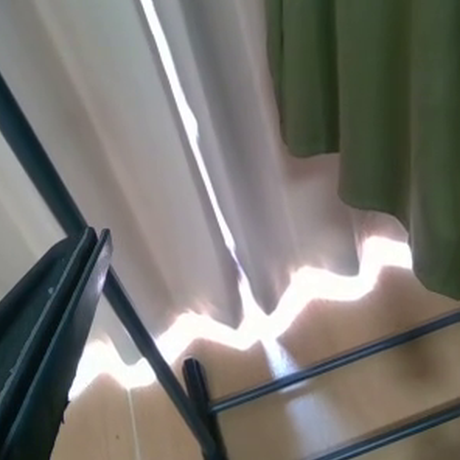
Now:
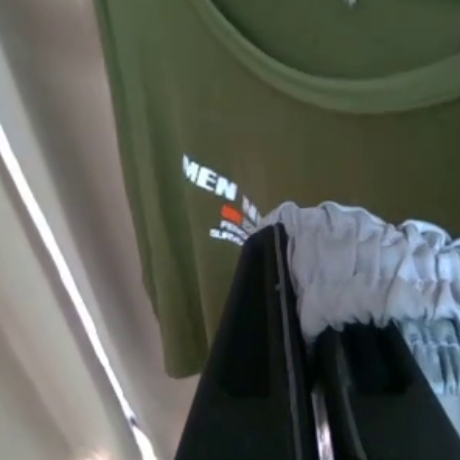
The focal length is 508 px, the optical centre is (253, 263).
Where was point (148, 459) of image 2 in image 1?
[246, 302]
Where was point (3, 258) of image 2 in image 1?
[111, 27]
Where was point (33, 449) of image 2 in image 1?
[141, 282]
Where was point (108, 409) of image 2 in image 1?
[209, 235]
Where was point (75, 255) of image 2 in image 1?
[178, 27]
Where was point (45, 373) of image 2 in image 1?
[152, 183]
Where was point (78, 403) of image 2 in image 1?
[182, 224]
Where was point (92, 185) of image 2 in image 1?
out of view
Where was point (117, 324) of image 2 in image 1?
[218, 120]
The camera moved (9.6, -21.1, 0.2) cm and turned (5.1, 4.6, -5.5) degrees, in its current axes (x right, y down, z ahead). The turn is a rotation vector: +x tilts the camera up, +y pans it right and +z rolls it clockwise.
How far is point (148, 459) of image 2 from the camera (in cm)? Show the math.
In image 1: (246, 302)
Lens distortion: small
Without the rotation = (246, 302) rotated by (-5.1, -4.6, 5.5) degrees = (199, 345)
Parallax in y = 345 - 459 = -114 px
Pixels from centre = 345 - 263 = 82 px
Depth = (focal length * move down - pixels from centre * move ahead) / parallax = (508 * (-21.1) - 82 * 0.2) / (-114) = (-10718.8 - 16.4) / (-114) = -10735.2 / (-114) = 94.2 cm
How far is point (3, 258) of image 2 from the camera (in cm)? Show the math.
In image 1: (111, 27)
Lens distortion: small
Without the rotation = (111, 27) rotated by (-5.1, -4.6, 5.5) degrees = (93, 61)
Parallax in y = 61 - 258 = -197 px
Pixels from centre = 61 - 263 = -202 px
Depth = (focal length * move down - pixels from centre * move ahead) / parallax = (508 * (-21.1) - (-202) * 0.2) / (-197) = (-10718.8 - (-40.4)) / (-197) = -10678.4 / (-197) = 54.2 cm
